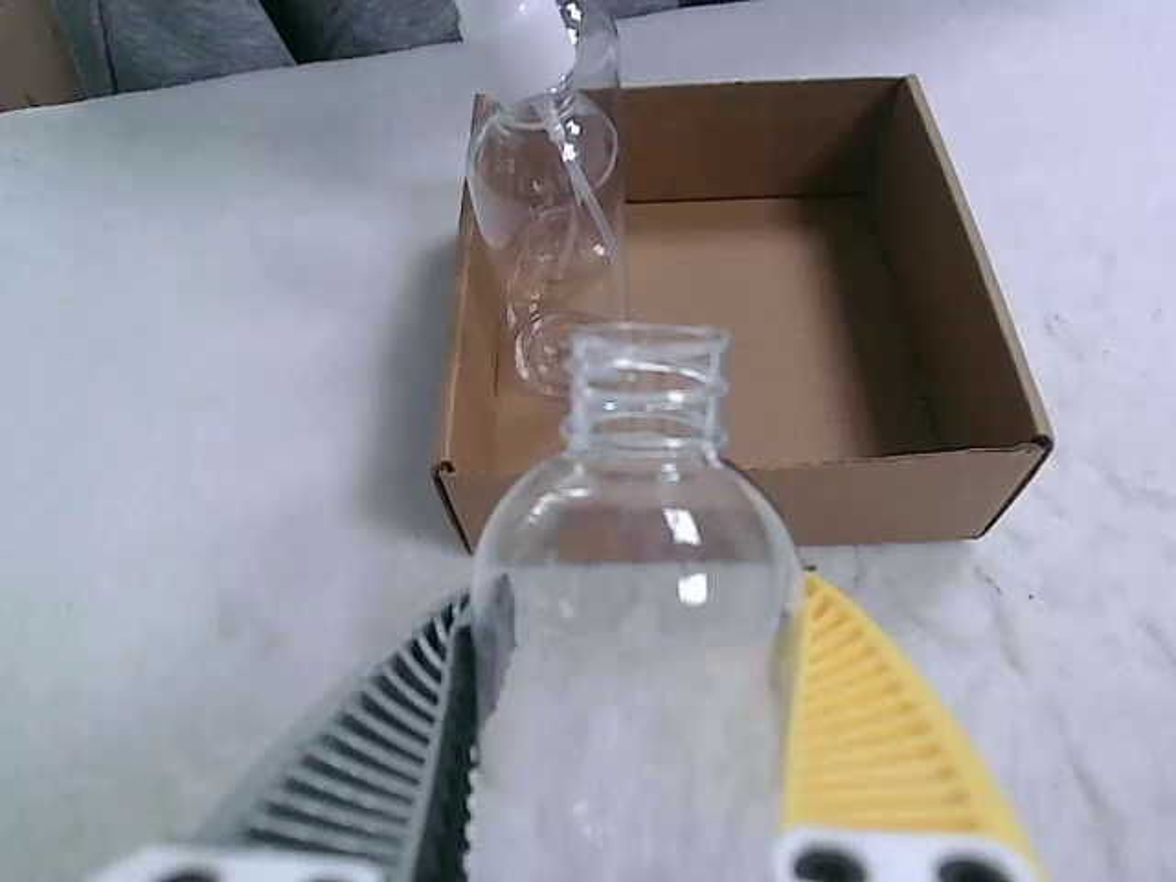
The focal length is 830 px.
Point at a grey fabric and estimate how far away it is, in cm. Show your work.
Pixel: (129, 45)
Opposite edges: (70, 47), (403, 47)
Size in the image = 403 - 70 = 333 px
Actual size ≈ 15.3 cm
Depth = focal length × actual size / size in the image = 830 × 15.3 / 333 = 38.1 cm
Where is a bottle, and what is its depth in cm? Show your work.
Pixel: (544, 151)
Opposite edges: (472, 199), (622, 192)
Size in the image = √((622 - 472)² + (199 - 192)²) = 150 px
Actual size ≈ 4.3 cm
Depth = focal length × actual size / size in the image = 830 × 4.3 / 150 = 23.8 cm
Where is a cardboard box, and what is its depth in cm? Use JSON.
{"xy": [798, 219], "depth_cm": 31.8}
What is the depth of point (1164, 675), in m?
0.226
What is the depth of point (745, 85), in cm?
28.4
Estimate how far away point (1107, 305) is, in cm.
29.7
